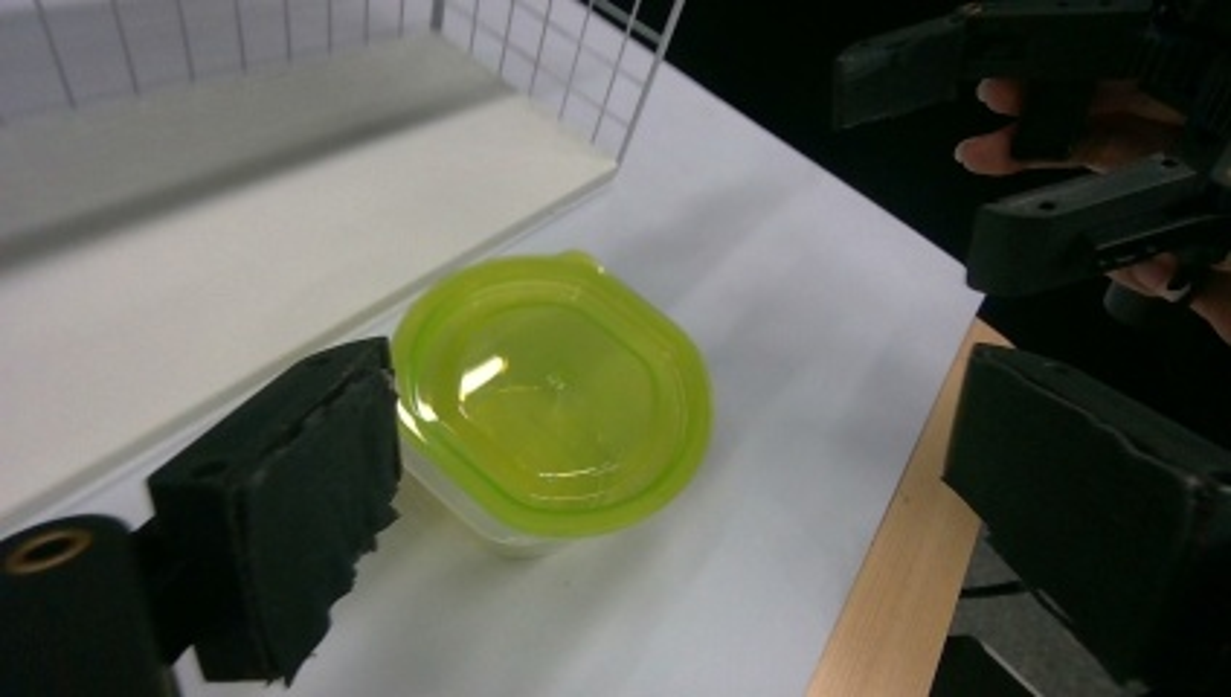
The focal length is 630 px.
[INFO] width (the tub at (553, 399)) (inches): 4.0
[INFO] depth reading for the tub at (553, 399) (inches): 8.1
